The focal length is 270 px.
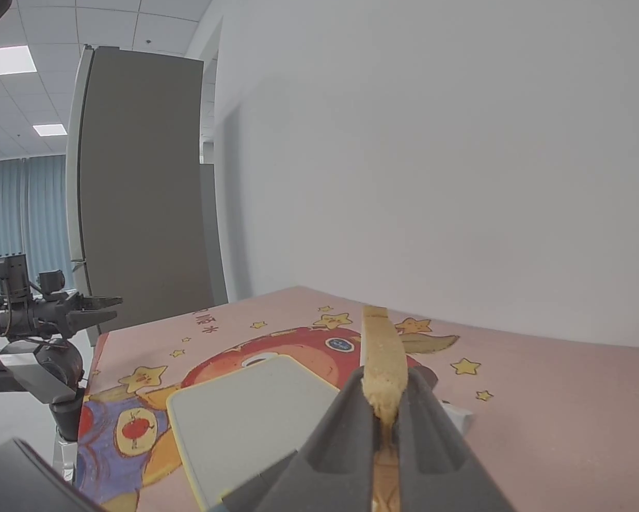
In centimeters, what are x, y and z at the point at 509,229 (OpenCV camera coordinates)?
(29.8, -3.9, 35.3)

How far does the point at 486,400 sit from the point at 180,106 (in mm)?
1278

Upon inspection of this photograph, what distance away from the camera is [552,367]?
0.842 feet

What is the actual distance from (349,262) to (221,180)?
1.084 metres

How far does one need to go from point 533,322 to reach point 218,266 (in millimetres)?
1638

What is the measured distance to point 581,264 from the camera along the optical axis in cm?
26.7

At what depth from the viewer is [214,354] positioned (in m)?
0.485

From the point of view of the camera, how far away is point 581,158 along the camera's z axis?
24.2cm

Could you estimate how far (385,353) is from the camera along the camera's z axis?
8.6 cm

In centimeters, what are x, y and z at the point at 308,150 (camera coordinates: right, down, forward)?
(-3.9, -30.7, 75.7)

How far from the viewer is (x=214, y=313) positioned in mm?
714

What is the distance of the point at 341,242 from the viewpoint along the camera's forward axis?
2.287 feet

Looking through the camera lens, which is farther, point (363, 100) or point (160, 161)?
point (160, 161)

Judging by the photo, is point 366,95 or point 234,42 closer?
point 366,95

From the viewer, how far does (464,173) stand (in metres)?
0.401

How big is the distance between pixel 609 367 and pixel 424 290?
35.3 centimetres

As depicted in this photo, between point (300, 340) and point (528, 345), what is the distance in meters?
0.398

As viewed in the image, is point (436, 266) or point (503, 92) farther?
point (436, 266)

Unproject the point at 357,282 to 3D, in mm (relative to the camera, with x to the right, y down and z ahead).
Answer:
(94, 67, 672)

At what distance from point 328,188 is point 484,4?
55.6 centimetres

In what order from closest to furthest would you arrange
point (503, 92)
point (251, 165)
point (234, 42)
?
point (503, 92) < point (251, 165) < point (234, 42)

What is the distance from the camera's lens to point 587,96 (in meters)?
0.213

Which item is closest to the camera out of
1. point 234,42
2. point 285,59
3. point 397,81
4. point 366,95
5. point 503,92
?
point 503,92
